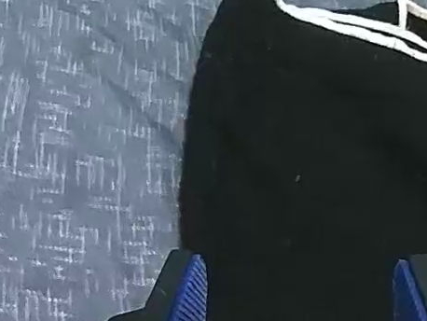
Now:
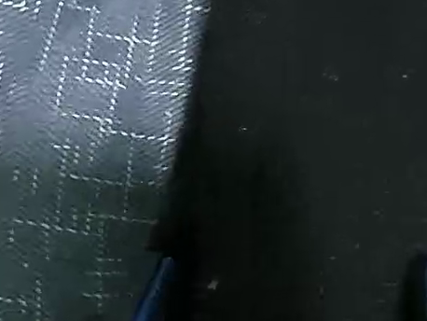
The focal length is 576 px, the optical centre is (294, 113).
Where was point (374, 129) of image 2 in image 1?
out of view
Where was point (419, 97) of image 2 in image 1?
out of view
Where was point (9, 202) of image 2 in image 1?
out of view
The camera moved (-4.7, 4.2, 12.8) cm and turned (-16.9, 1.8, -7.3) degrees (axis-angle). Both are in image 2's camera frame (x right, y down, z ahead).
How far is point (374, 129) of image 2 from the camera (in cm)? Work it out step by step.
Match in image 1: out of view, so can't triangulate
Estimated depth: about 13.9 cm
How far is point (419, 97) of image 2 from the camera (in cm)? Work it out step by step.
Match in image 1: out of view, so can't triangulate
Estimated depth: about 14.6 cm
